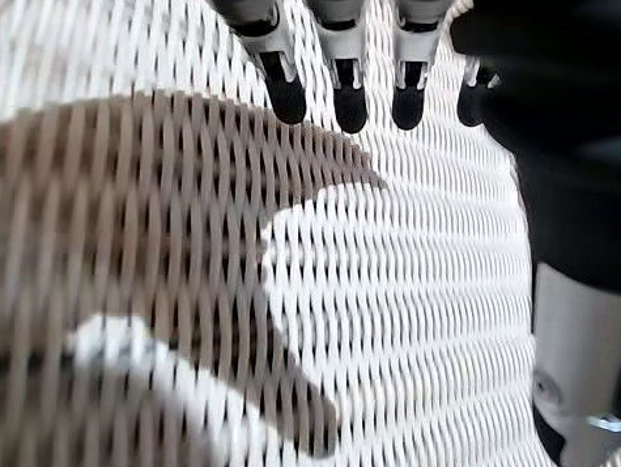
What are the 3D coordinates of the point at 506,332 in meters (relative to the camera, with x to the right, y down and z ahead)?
(0.115, 0.058, 0.227)

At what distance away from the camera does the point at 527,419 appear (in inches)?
8.51

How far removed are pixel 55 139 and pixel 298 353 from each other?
0.333 feet

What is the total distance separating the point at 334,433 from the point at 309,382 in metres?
0.021

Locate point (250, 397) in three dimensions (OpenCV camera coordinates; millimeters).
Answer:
(-19, 54, 136)

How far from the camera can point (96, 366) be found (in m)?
0.116

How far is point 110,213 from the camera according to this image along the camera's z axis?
0.128m

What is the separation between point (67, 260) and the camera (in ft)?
0.390

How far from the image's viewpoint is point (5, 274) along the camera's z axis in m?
0.111

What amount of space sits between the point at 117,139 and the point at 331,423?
12.2 centimetres

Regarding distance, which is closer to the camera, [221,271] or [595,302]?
[595,302]

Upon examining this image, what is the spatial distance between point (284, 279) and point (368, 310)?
0.043 m

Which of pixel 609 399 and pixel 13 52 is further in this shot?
pixel 13 52

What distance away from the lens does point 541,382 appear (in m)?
0.079

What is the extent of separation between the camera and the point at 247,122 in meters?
0.165

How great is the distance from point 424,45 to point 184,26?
9.2cm

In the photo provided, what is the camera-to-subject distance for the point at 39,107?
0.128 meters

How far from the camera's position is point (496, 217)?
251 millimetres

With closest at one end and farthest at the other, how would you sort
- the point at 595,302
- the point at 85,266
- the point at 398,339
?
the point at 595,302 < the point at 85,266 < the point at 398,339

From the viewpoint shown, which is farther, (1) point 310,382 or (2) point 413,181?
(2) point 413,181

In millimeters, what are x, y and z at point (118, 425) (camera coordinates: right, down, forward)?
(-51, 51, 115)

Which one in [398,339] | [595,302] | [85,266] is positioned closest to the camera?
[595,302]

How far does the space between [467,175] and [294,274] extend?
0.144m
